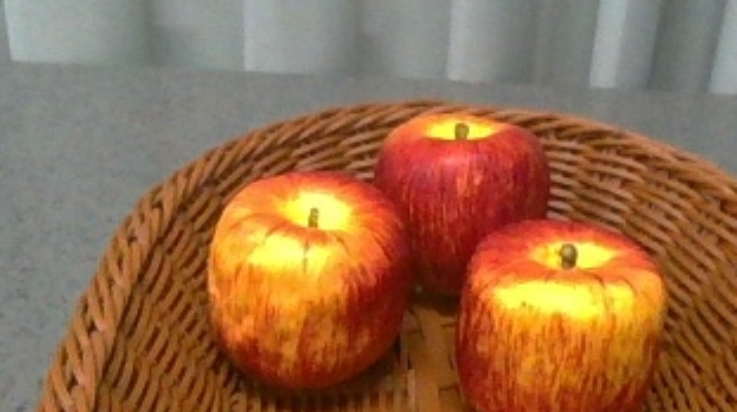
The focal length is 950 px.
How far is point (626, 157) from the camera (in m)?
0.40
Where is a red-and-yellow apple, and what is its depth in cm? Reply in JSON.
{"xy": [306, 273], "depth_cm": 29.2}
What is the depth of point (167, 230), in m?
0.33
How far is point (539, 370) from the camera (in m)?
0.28
